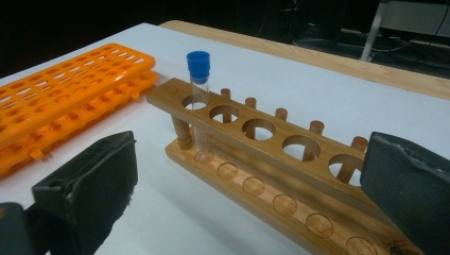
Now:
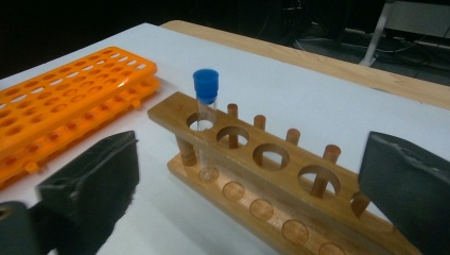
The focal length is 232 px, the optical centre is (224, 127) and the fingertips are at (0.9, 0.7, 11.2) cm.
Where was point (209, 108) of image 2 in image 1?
[203, 91]
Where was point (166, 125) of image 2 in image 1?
[162, 107]
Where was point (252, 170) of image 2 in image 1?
[240, 140]
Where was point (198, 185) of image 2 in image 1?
[195, 166]
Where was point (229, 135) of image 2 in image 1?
[223, 115]
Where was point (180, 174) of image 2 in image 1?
[178, 158]
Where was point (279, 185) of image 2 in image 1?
[265, 152]
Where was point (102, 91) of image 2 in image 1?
[102, 83]
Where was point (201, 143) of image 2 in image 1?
[195, 120]
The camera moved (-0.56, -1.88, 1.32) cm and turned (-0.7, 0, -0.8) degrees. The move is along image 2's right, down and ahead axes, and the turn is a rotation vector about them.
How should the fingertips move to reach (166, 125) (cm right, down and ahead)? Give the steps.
Same point in image 1: (162, 107)
Lens distortion: small
Without the rotation = (162, 107) rotated by (0.7, 0, 0.8) degrees = (162, 103)
Shift in y = 103 - 125 = -22 px
Pixels from centre = 103 - 127 = -24 px
Depth = (focal length * move down - pixels from centre * move ahead) / shift = (232 * (-1.88) - (-24) * 1.32) / (-22) = (-436.16 - (-31.68)) / (-22) = -404.48 / (-22) = 18.4 cm
Right of the camera = (x - centre x) * depth / focal length = (166 - 224) * 18.4 / 232 = -4.6 cm
Down from the camera = (y - centre y) * depth / focal length = (125 - 127) * 18.4 / 232 = -0.2 cm
Offset = (right, down, depth) - fingertips = (-4.6, -0.2, 18.4) - (0.9, 0.7, 11.2) = (-5.5, -0.9, 7.2) cm
If I closed now, would that point be between the fingertips? no
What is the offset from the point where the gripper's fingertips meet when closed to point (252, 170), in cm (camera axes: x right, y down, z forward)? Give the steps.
Same point in image 1: (240, 140)
Lens distortion: small
Without the rotation = (240, 140) rotated by (0.7, 0, 0.8) degrees = (240, 137)
Shift in y = 137 - 170 = -33 px
Pixels from centre = 137 - 127 = 10 px
Depth = (focal length * move down - pixels from centre * move ahead) / shift = (232 * (-1.88) - 10 * 1.32) / (-33) = (-436.16 - 13.2) / (-33) = -449.36 / (-33) = 13.6 cm
Right of the camera = (x - centre x) * depth / focal length = (252 - 224) * 13.6 / 232 = 1.6 cm
Down from the camera = (y - centre y) * depth / focal length = (170 - 127) * 13.6 / 232 = 2.5 cm
Offset = (right, down, depth) - fingertips = (1.6, 2.5, 13.6) - (0.9, 0.7, 11.2) = (0.7, 1.8, 2.4) cm
If I closed now, would that point be between the fingertips? no
